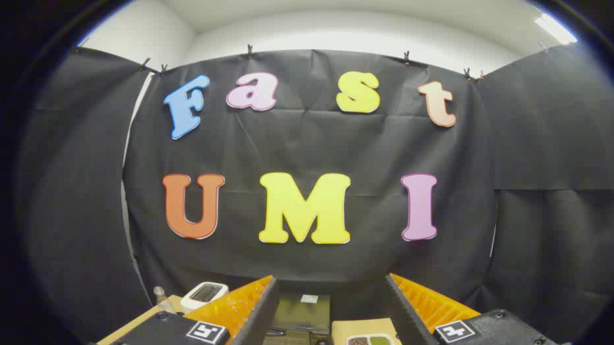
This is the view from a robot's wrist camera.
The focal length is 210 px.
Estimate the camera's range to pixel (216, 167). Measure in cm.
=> From the viewpoint of this photo, pixel (216, 167) is 83.6 cm away.
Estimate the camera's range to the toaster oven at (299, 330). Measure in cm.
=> From the viewpoint of this photo, the toaster oven at (299, 330) is 37.4 cm away.
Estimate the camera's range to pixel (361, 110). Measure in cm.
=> From the viewpoint of this photo, pixel (361, 110) is 84.5 cm away.
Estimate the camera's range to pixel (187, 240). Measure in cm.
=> From the viewpoint of this photo, pixel (187, 240) is 76.9 cm away.
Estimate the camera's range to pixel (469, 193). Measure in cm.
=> From the viewpoint of this photo, pixel (469, 193) is 72.9 cm away.
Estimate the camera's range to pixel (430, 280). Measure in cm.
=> From the viewpoint of this photo, pixel (430, 280) is 67.4 cm away.
